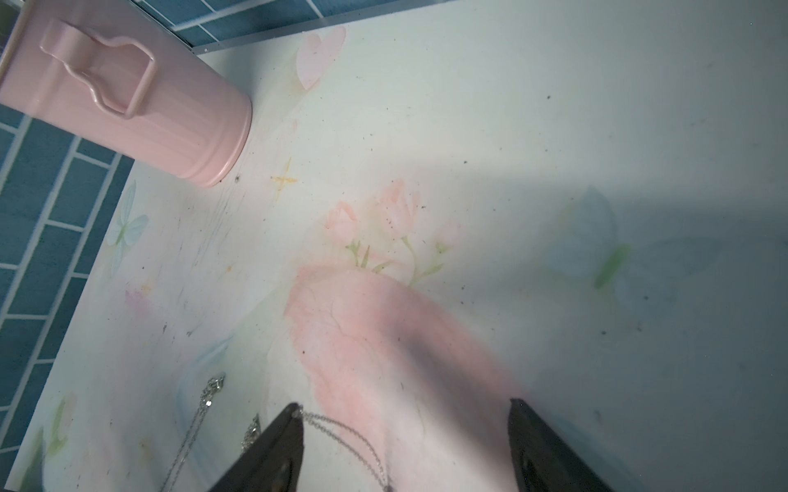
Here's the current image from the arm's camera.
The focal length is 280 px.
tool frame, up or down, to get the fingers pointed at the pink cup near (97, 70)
up
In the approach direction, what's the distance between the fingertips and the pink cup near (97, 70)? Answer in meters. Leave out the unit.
0.123
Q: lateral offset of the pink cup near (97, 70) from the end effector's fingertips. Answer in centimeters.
17.5 left
